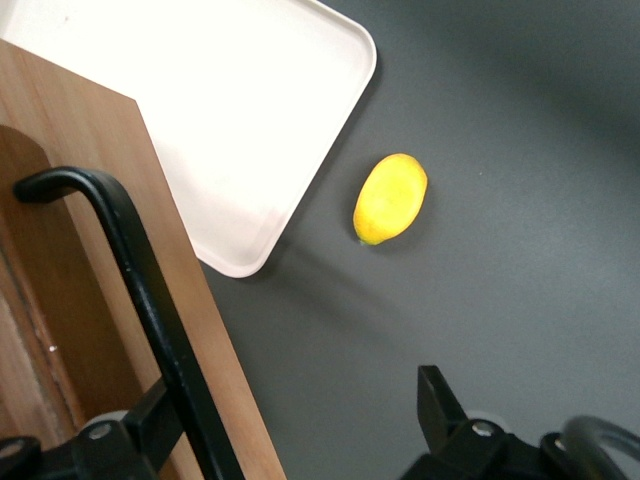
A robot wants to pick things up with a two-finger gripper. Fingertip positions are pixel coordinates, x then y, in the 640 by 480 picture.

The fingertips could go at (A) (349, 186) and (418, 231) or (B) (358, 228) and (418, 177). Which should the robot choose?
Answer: A

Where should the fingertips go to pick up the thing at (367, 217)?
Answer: [[353, 183], [425, 218]]

